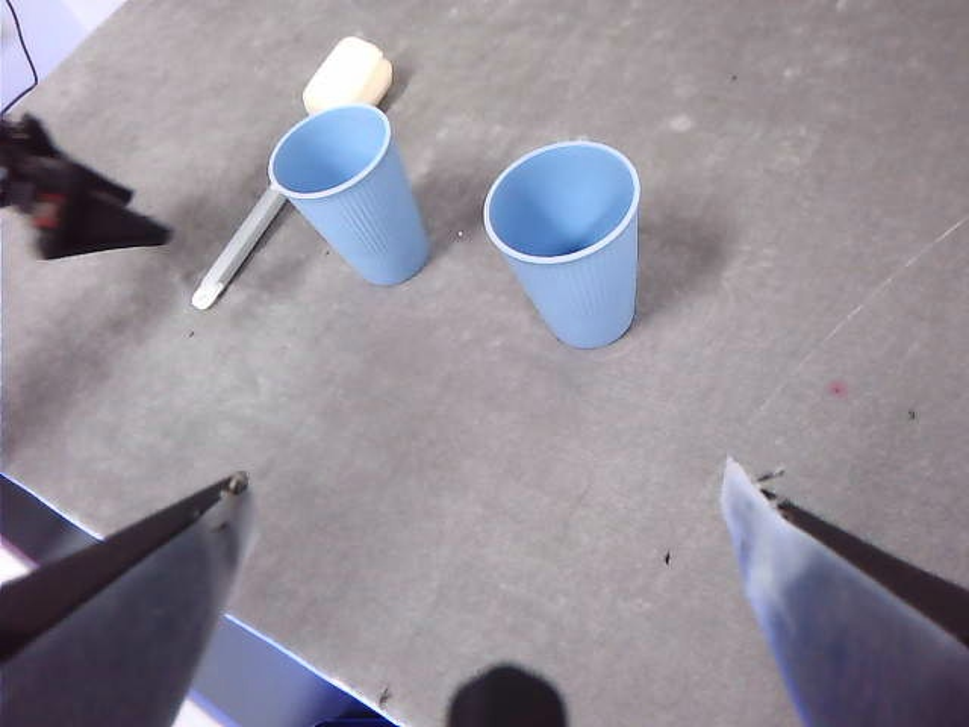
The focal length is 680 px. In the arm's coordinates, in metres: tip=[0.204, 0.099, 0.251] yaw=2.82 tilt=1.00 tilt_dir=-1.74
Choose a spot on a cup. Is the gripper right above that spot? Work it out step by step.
Cup: at (338, 167)
Where the gripper would land: (606, 699)
Offset right in the image ≈ -0.148 m
Offset up in the image ≈ 0.323 m
Image right, in the arm's axes = (cos(yaw), sin(yaw)) = (cos(2.82), sin(2.82)) = (-0.949, 0.316)
Image up, in the arm's axes = (-sin(yaw), cos(yaw)) = (-0.316, -0.949)
Move = offset right * image right + offset up * image up = -0.148 * (-0.949, 0.316) + 0.323 * (-0.316, -0.949) = (0.038, -0.353) m
Goal = tip + move = (0.204, 0.099) + (0.038, -0.353) = (0.242, -0.254) m
Length of the move = sqrt(0.038^2 + (-0.353)^2) = 0.355 m
Lined up (within 0.02 m)? 0.355 >= 0.02, so no
